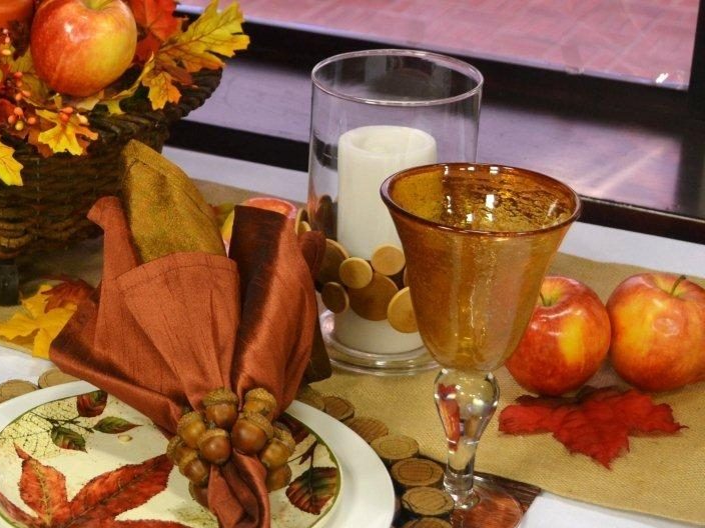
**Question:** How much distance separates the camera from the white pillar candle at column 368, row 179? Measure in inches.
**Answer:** around 51.8 inches

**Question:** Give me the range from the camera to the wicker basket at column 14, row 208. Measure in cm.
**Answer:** around 139.2 centimeters

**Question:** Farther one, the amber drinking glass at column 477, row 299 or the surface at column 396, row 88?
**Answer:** the surface at column 396, row 88

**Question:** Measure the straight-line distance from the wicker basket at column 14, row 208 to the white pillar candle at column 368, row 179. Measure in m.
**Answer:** around 0.261 meters

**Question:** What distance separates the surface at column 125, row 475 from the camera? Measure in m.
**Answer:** around 1.128 meters

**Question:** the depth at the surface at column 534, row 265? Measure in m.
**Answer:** around 1.062 meters

